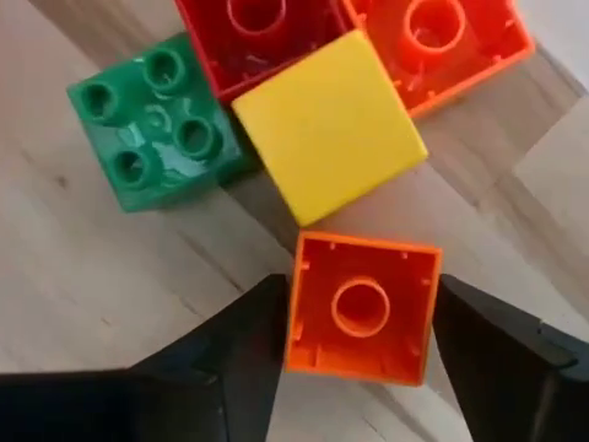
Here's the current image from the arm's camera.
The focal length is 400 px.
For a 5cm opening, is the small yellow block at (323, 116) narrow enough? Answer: yep
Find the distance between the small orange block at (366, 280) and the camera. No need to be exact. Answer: about 9cm
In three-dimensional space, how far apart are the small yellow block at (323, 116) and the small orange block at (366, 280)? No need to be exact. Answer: about 4cm
